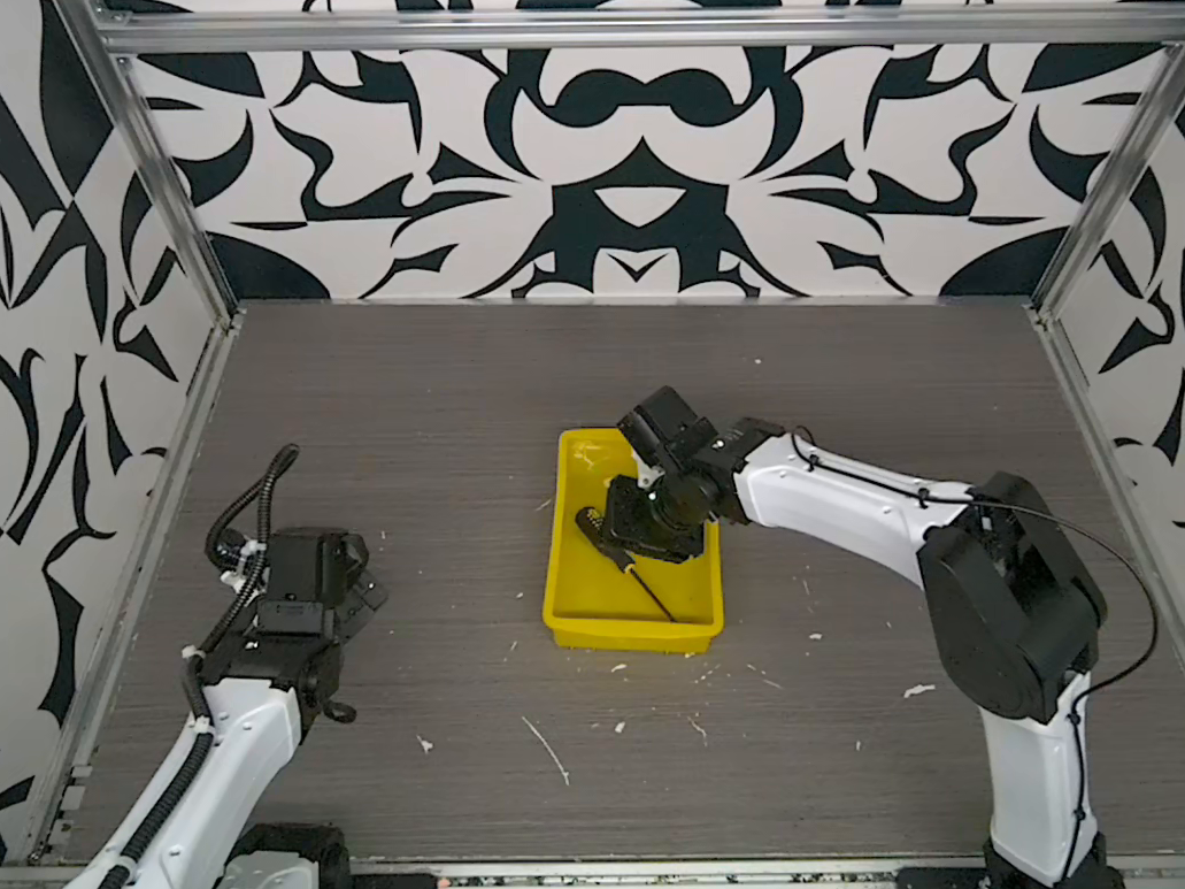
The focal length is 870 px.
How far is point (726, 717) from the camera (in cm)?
87.5
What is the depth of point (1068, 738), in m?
0.575
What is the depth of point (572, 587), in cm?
94.3
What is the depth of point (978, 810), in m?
0.813
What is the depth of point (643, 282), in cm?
125.7
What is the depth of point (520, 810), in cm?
82.3
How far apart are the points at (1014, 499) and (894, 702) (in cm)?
42.0
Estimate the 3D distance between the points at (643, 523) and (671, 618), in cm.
13.0
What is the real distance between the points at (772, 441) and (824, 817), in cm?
38.2
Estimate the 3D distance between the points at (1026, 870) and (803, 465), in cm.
34.0
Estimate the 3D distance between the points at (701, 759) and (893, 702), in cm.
20.6
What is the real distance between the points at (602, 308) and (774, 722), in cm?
62.0
